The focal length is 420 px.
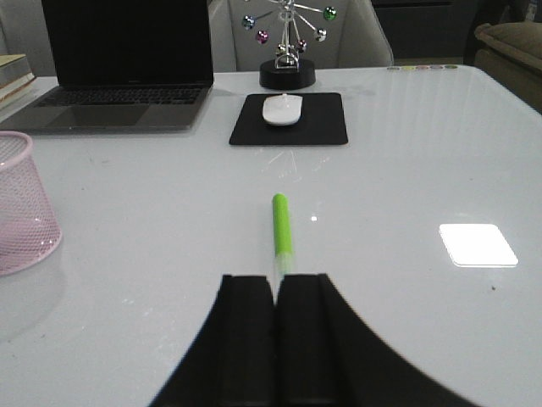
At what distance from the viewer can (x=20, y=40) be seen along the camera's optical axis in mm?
1122

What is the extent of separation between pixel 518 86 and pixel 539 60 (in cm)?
9.7

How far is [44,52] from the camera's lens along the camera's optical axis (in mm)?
1148

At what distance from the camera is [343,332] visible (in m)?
0.087

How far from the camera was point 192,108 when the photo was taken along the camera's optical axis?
2.228ft

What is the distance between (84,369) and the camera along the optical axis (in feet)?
0.931

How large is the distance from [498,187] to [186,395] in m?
0.465

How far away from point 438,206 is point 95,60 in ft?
2.186

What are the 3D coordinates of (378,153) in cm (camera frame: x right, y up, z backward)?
(14.0, 5.1, -53.3)

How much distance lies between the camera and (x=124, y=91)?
0.762 metres

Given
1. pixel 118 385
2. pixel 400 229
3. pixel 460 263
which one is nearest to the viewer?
pixel 118 385

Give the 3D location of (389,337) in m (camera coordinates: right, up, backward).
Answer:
(0.085, -0.100, -0.295)

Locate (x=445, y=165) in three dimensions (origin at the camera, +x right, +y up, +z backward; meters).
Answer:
(0.211, 0.033, -0.498)

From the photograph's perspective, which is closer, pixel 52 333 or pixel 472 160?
pixel 52 333

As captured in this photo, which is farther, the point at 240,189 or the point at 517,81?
the point at 517,81

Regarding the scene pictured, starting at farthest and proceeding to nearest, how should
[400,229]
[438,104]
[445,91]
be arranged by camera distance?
1. [445,91]
2. [438,104]
3. [400,229]

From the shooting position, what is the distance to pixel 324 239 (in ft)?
1.277

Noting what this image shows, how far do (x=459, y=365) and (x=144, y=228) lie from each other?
0.974ft

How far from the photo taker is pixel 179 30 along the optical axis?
75.7 centimetres

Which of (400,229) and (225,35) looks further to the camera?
(225,35)

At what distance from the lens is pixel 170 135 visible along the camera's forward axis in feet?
2.002

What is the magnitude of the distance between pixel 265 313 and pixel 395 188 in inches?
15.35

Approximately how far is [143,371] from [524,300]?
0.924 feet
